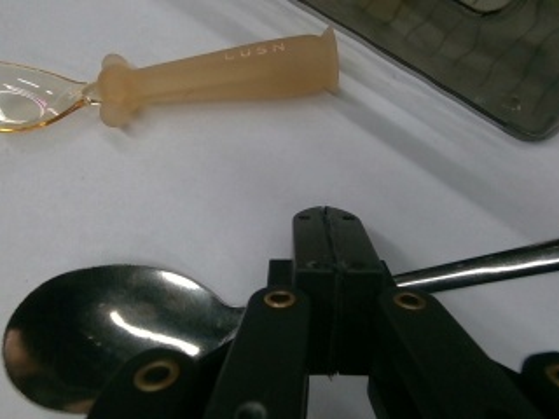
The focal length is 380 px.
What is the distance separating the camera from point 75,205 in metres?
0.118

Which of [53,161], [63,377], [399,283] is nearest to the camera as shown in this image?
[63,377]

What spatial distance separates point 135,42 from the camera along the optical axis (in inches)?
5.58

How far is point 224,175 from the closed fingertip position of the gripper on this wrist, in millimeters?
34

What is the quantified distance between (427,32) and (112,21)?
115 millimetres

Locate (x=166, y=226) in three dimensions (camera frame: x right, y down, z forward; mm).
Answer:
(-34, 5, 115)

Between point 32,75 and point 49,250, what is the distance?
2.67 inches

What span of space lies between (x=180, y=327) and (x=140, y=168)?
0.058 metres

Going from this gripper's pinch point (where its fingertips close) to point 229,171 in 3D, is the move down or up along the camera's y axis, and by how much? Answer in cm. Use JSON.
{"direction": "up", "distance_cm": 1.9}

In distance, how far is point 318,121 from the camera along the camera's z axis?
0.127 m

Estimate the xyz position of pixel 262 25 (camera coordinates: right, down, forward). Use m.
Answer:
(-0.006, -0.070, 0.144)

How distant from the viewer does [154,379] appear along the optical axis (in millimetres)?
53

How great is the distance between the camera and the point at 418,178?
0.119 meters

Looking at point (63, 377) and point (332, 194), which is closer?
point (63, 377)

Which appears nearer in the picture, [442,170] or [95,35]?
[442,170]

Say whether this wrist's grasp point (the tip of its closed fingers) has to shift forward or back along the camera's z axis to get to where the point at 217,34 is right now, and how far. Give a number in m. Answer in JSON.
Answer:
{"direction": "forward", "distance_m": 0.030}

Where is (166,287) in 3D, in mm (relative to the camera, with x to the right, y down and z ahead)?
(-27, 18, 90)

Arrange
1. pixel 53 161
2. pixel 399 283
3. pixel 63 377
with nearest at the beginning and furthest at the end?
pixel 63 377
pixel 399 283
pixel 53 161

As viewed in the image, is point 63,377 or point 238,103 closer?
point 63,377

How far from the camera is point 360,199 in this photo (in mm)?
116

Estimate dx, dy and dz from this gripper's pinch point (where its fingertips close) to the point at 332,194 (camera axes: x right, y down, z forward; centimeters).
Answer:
(0.6, -1.1, 0.5)

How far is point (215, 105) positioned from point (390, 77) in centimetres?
6.3

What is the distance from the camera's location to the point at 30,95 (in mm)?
133

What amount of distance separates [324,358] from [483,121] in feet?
0.323

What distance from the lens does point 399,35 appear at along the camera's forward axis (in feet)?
0.423

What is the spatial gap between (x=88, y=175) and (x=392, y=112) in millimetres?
103

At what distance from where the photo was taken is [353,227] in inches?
3.46
